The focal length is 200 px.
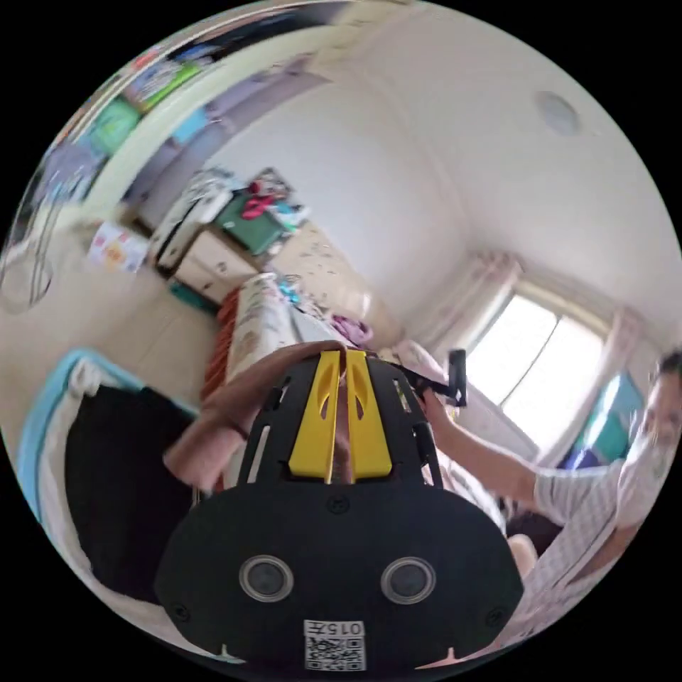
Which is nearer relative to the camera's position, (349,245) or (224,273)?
(224,273)

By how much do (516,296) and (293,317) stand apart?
2.88 meters

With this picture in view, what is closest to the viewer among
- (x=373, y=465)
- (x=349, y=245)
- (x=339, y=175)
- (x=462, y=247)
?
(x=373, y=465)

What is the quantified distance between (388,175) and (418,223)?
2.215ft

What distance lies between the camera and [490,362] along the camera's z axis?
6.722ft

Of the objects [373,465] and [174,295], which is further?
[174,295]

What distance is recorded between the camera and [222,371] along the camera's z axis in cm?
67.6

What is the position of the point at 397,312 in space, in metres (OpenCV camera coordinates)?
(0.756, -0.487, 2.667)

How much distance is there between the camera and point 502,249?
211.1cm

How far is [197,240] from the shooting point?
96.4cm

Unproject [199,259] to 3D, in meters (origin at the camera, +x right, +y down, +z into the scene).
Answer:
(-0.941, -0.583, 1.035)

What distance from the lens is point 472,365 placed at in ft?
7.26

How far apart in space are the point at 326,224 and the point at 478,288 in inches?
81.38

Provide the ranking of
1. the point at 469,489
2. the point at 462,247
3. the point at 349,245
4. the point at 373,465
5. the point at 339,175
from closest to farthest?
the point at 373,465 < the point at 469,489 < the point at 339,175 < the point at 349,245 < the point at 462,247

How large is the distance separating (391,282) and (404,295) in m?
0.30

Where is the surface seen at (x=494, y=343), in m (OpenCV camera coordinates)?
(1.919, -0.060, 2.087)

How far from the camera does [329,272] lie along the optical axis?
1.95 m

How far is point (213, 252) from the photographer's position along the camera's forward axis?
105.1cm

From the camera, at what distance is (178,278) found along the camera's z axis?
1.03 m

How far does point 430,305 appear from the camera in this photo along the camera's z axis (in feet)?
8.74

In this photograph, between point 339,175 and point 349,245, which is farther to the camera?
point 349,245

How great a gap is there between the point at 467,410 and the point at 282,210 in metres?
2.57

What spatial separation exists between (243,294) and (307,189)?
1212mm
